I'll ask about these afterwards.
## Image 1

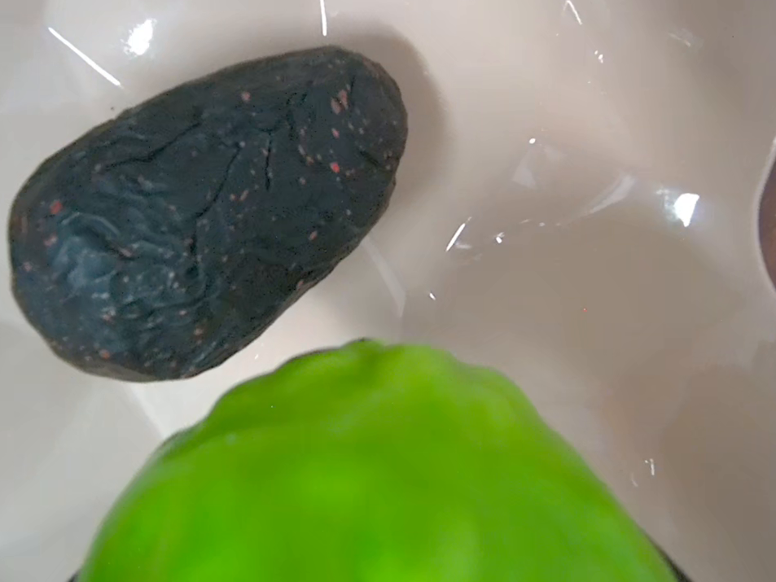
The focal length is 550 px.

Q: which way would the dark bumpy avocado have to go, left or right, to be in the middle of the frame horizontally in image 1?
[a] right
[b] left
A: [a] right
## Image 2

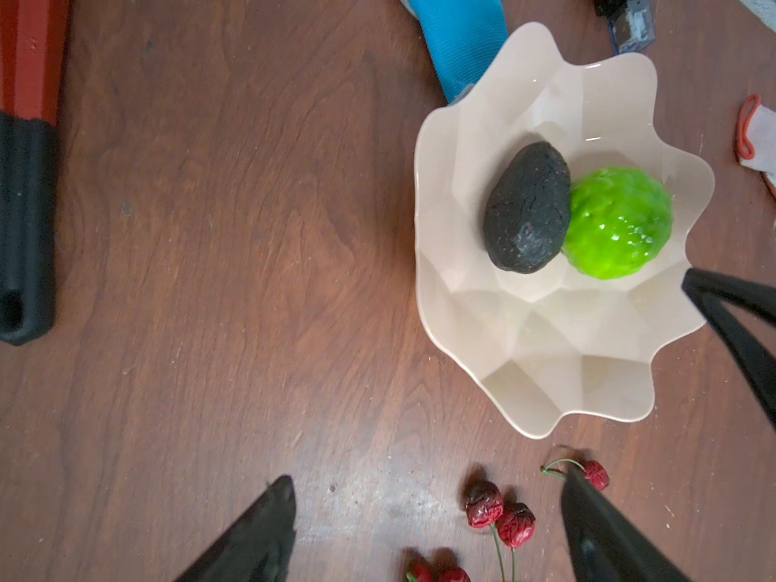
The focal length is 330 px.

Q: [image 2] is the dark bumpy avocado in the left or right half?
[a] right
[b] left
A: [a] right
